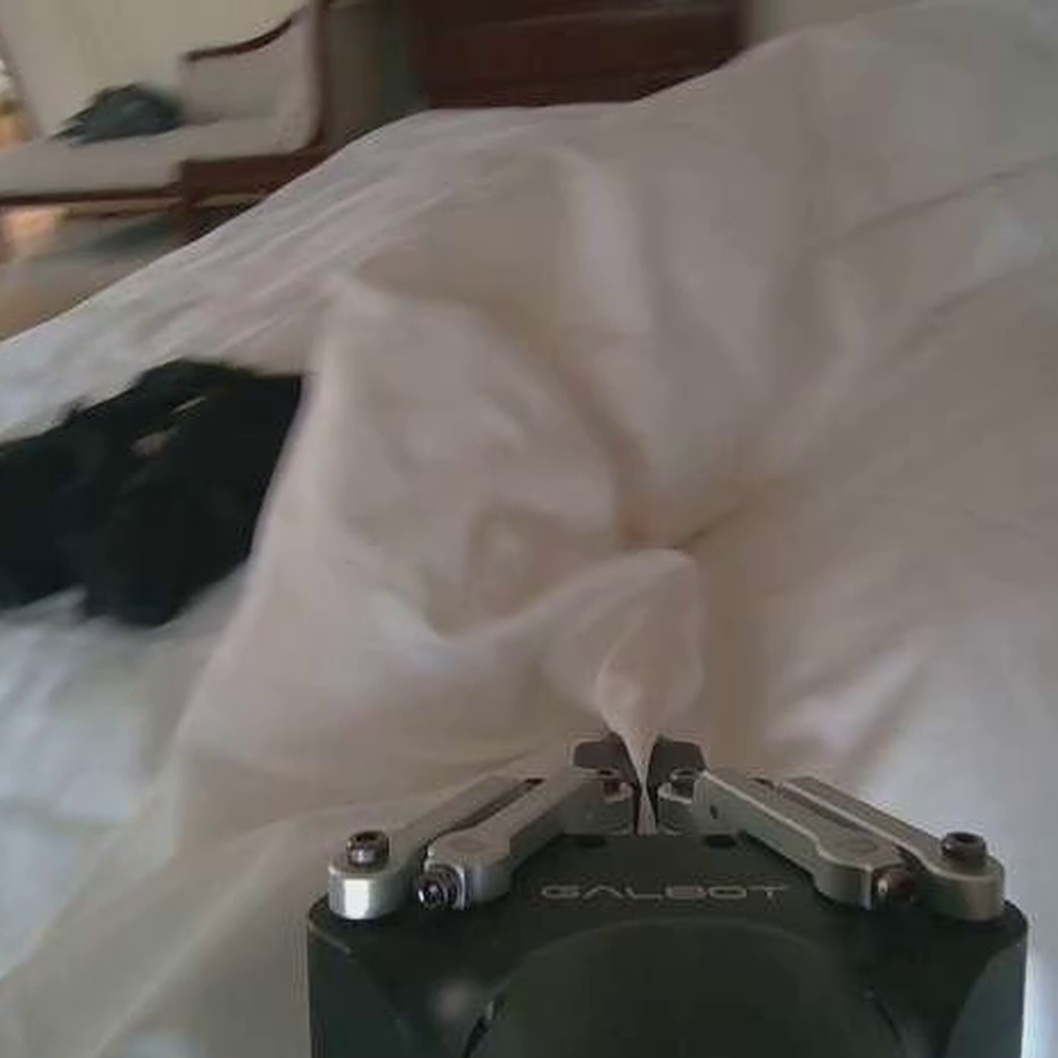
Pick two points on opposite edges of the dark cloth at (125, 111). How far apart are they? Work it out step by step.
Actual size ~ 43.6 cm
Edge pixels: (69, 119), (177, 104)
Apparent size = sqrt((177 - 69)**2 + (119 - 104)**2) = 109 px
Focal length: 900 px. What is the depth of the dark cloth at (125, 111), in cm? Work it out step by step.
Depth = focal length * actual size / apparent size = 900 * 43.6 / 109 = 360.0 cm
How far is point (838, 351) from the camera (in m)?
0.483
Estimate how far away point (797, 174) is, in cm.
44.1
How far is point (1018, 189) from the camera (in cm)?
56.4
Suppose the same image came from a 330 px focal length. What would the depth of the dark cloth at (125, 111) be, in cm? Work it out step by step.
Depth = focal length * actual size / apparent size = 330 * 43.6 / 109 = 132.0 cm
